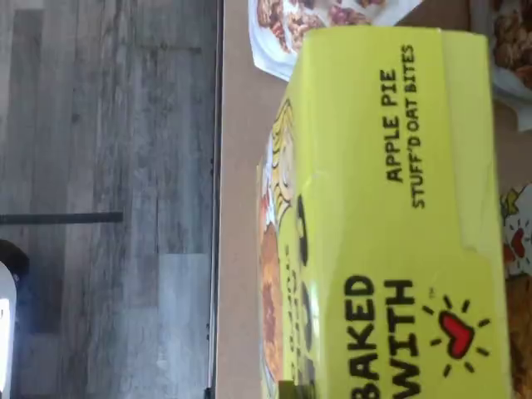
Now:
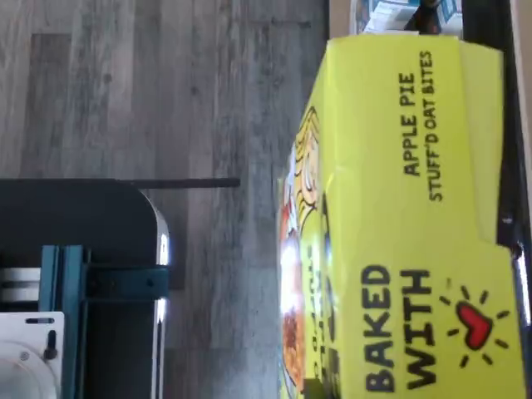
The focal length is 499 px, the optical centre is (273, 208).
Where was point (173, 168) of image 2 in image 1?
[50, 202]
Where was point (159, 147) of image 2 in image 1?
[35, 179]
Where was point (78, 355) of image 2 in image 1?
out of view
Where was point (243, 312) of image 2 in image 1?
[121, 355]
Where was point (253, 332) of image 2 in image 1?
[131, 375]
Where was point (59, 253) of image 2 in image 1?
out of view
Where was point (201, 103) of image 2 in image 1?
[82, 132]
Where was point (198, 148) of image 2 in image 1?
[78, 180]
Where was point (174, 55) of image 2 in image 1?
[54, 79]
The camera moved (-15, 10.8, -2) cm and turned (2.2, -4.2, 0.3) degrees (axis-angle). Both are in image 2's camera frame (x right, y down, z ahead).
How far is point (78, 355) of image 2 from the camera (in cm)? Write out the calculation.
Match in image 1: out of view, so can't triangulate
Estimated depth ≈ 56.7 cm
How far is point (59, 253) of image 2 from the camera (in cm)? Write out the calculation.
Match in image 1: out of view, so can't triangulate
Estimated depth ≈ 57.7 cm
